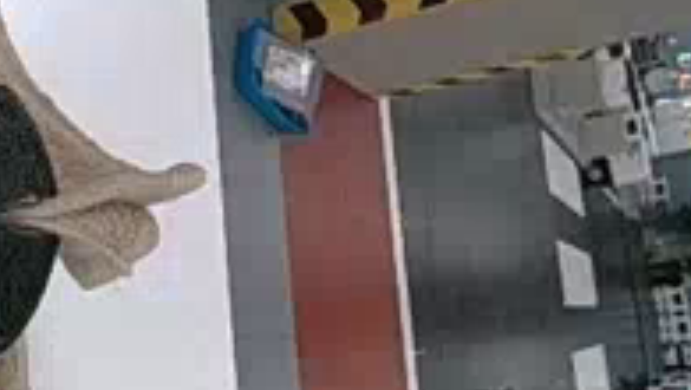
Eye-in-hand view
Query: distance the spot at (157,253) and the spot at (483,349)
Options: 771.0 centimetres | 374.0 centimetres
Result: 374.0 centimetres
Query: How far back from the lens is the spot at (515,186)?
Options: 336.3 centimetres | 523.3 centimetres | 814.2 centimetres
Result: 523.3 centimetres
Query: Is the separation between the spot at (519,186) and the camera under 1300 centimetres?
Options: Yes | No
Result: Yes
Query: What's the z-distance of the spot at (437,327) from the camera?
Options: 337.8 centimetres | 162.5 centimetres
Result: 337.8 centimetres
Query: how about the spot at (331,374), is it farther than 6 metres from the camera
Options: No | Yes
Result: No
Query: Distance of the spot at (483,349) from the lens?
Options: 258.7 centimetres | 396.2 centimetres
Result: 396.2 centimetres
